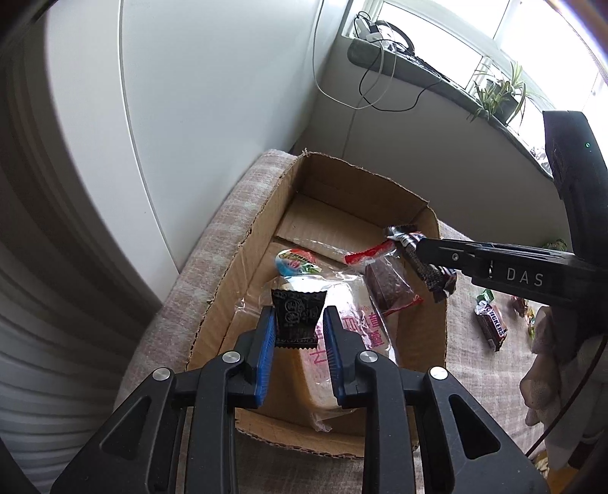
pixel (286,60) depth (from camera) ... 10 inches
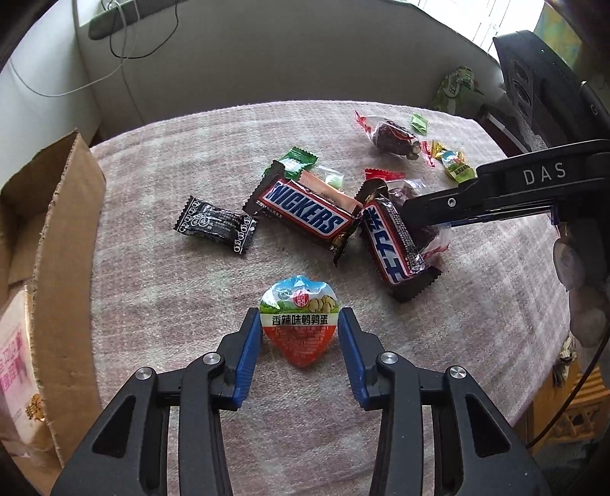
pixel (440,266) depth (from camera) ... 6 inches
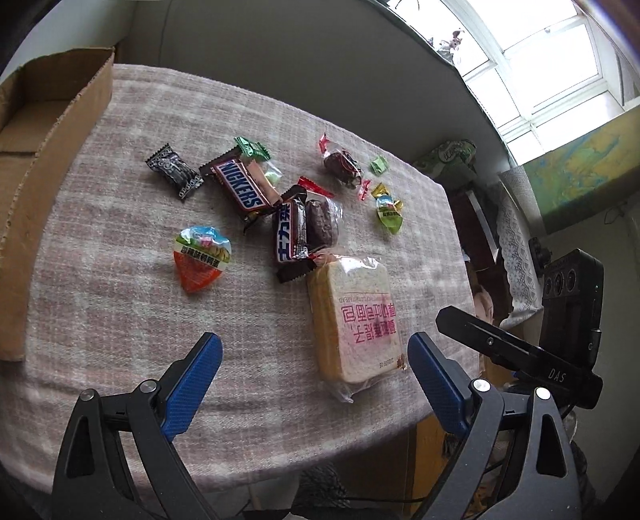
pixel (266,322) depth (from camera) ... 7 inches
